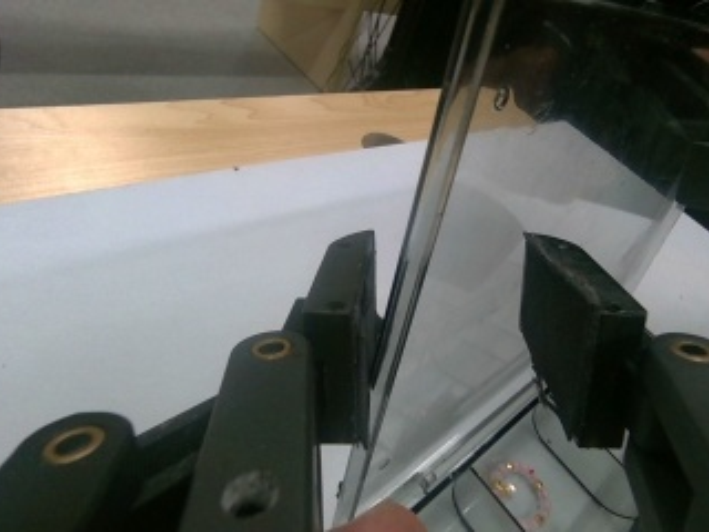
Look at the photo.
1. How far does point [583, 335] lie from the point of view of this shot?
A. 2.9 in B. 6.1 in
A
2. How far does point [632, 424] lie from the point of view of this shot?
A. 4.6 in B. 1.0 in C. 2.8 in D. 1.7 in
C
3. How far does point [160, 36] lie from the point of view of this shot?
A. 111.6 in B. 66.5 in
B
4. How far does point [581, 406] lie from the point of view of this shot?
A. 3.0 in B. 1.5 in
A
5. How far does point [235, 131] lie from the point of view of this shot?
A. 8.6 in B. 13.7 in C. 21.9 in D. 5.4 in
B
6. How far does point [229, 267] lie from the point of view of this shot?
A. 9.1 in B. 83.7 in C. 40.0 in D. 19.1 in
A
